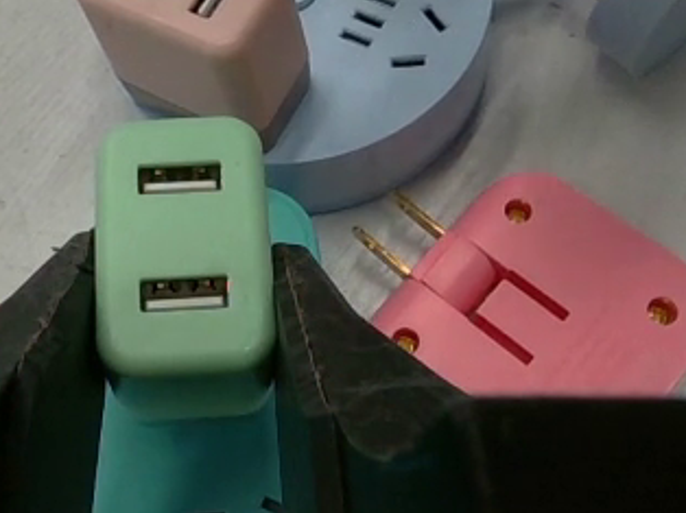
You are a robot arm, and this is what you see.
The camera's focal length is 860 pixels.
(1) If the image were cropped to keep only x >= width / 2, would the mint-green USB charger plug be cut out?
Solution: yes
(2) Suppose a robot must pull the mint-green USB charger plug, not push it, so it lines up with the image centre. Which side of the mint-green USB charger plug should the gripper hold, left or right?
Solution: right
